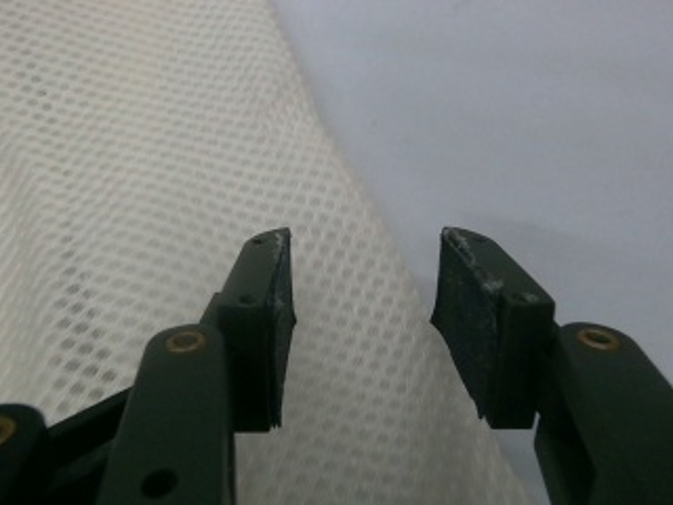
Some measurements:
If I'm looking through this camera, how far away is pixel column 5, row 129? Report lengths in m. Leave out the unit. 0.163
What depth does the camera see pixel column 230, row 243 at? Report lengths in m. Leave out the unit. 0.139
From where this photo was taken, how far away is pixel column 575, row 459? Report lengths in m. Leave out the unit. 0.067
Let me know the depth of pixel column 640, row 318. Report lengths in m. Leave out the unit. 0.146
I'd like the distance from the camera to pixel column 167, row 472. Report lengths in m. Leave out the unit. 0.049
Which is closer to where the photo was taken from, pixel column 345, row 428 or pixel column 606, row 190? pixel column 345, row 428
